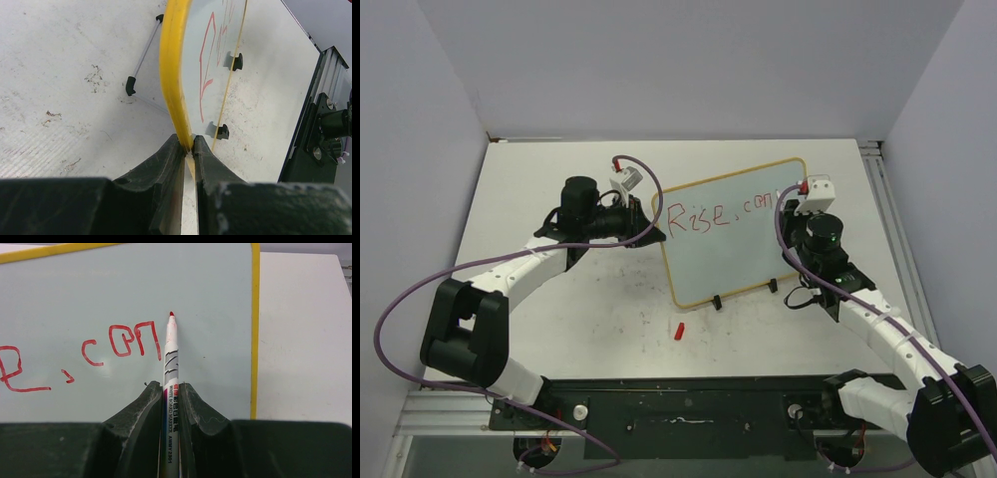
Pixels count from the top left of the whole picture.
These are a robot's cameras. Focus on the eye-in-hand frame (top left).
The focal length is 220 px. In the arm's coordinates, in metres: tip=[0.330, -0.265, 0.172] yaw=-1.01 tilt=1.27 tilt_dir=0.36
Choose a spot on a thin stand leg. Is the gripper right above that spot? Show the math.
Thin stand leg: pixel (143, 54)
Going straight down, the gripper lands at: (123, 161)
Gap right in the image ≈ 0.010 m
Gap up in the image ≈ 0.153 m
Image right, in the arm's axes = (cos(yaw), sin(yaw)) = (cos(-1.01), sin(-1.01)) = (0.532, -0.847)
Image up, in the arm's axes = (-sin(yaw), cos(yaw)) = (0.847, 0.532)
Move = gap right × image right + gap up × image up = 0.010 × (0.532, -0.847) + 0.153 × (0.847, 0.532) = (0.135, 0.073) m
New position = tip + move = (0.330, -0.265) + (0.135, 0.073) = (0.465, -0.192) m
Length of the move = √(0.135² + 0.073²) = 0.153 m
Lined up (within 0.02 m)? 0.153 ≥ 0.02, so no
